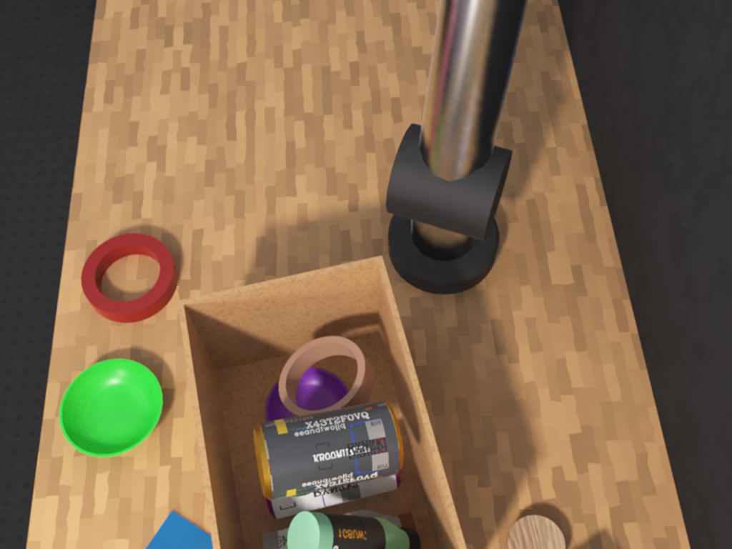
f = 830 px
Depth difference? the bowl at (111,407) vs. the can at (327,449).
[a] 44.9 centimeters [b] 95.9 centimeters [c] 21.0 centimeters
c
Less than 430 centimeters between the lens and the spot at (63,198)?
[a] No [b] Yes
b
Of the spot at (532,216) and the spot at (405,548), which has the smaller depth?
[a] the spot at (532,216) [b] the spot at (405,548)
b
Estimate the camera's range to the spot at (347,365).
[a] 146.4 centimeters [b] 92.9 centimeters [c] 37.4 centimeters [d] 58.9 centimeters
b
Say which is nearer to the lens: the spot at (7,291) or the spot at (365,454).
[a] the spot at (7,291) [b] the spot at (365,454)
b
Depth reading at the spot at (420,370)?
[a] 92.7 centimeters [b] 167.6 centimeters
a
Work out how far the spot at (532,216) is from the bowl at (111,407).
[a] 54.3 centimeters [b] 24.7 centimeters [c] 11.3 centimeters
a
